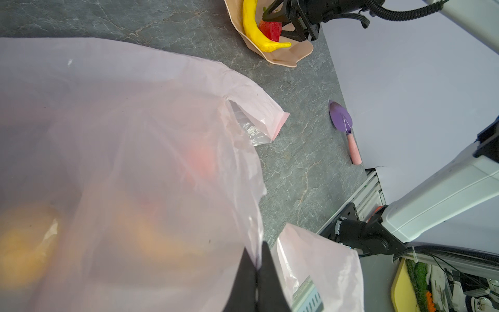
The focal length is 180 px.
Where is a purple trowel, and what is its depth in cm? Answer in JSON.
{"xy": [340, 116], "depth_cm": 54.9}
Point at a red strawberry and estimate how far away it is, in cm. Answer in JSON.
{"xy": [271, 28], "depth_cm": 35.7}
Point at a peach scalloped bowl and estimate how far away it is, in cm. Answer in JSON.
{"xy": [284, 56], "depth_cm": 39.7}
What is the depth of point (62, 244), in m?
0.182
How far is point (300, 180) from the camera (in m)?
0.426
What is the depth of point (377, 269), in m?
0.563
